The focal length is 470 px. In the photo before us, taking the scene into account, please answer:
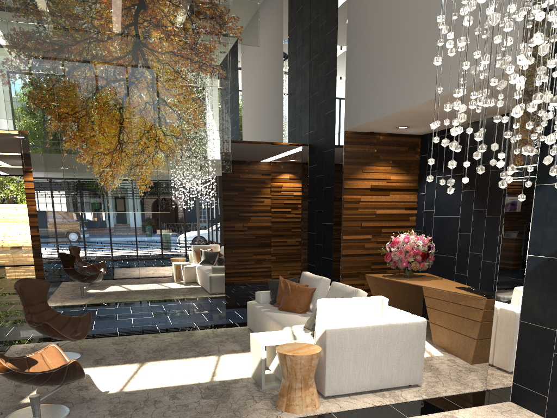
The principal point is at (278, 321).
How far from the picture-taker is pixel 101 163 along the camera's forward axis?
20.6 feet

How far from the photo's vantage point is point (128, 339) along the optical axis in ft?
20.6

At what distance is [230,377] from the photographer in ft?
15.8

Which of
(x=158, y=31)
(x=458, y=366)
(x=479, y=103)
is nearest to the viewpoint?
(x=479, y=103)

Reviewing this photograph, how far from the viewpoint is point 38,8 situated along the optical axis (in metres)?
5.70

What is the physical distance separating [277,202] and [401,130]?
15.3 ft

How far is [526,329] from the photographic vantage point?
3.95 meters

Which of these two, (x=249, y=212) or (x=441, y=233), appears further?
(x=249, y=212)

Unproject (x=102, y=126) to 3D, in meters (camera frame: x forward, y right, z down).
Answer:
(6.19, -2.32, -2.58)

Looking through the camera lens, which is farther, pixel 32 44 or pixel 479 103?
pixel 32 44

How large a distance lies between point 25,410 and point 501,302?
14.0 ft

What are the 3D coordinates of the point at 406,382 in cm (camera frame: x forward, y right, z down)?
(446, 121, 58)

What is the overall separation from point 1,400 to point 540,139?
4.69 metres

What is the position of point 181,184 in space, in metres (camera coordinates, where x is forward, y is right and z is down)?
(7.54, -1.55, -2.20)

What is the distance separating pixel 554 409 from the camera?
375 cm

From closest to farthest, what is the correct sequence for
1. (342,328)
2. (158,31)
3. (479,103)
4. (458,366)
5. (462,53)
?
(479,103) → (342,328) → (462,53) → (458,366) → (158,31)

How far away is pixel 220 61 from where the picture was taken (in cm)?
647

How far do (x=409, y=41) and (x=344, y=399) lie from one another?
4.00m

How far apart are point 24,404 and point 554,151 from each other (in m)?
4.33

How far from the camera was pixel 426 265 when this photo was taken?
21.6 feet

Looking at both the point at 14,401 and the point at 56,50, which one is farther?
the point at 56,50

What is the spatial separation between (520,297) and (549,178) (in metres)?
0.97

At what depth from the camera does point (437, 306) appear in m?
5.79
